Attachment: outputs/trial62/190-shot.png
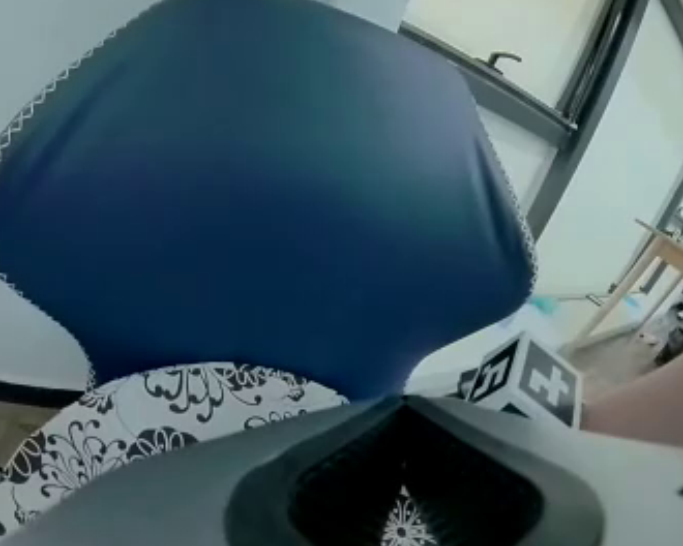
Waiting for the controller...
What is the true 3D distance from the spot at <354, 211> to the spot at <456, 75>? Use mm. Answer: Around 174 mm.
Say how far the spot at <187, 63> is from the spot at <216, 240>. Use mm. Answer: Looks like 133 mm.
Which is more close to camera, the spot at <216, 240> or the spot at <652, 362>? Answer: The spot at <216, 240>.
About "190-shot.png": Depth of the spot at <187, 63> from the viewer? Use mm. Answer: I'd estimate 189 mm.
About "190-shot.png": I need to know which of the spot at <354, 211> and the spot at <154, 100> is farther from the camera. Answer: It's the spot at <354, 211>.
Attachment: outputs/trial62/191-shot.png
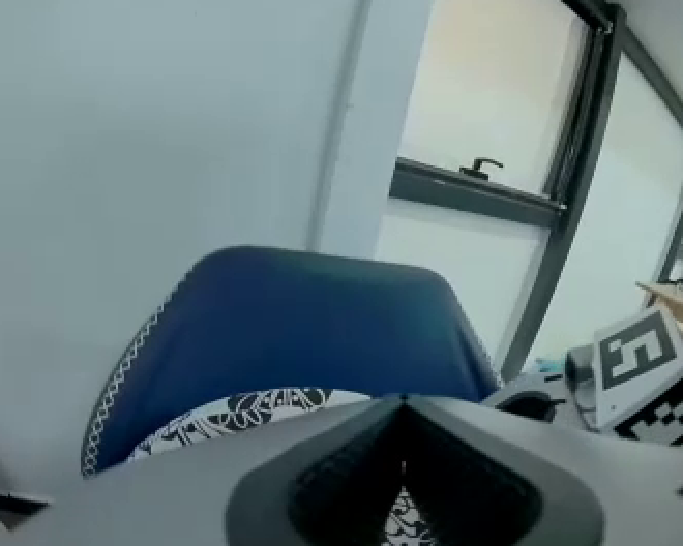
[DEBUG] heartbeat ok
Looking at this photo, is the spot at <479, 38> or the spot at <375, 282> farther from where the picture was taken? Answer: The spot at <479, 38> lies farther out.
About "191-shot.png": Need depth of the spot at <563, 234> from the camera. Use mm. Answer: Close to 992 mm.
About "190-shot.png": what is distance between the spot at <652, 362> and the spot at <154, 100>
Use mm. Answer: I get 2792 mm.
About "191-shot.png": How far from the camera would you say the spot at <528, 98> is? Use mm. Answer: 830 mm from the camera.
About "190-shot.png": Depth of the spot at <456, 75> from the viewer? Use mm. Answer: About 255 mm from the camera.
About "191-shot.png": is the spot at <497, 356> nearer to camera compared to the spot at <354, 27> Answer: No.
